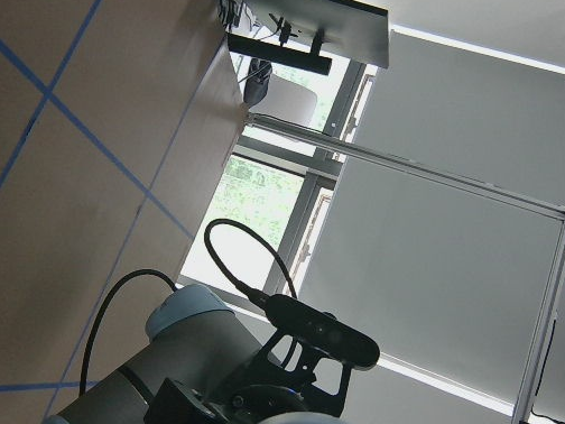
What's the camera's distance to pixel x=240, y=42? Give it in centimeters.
The depth is 122.8 cm.
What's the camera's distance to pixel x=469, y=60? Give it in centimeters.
The depth is 274.8 cm.
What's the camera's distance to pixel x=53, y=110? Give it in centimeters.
The depth is 68.0 cm.
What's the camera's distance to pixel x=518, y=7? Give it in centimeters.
The depth is 239.0 cm.
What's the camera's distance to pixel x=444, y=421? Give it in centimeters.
The depth is 228.8 cm.
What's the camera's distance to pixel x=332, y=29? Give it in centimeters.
The depth is 111.6 cm.
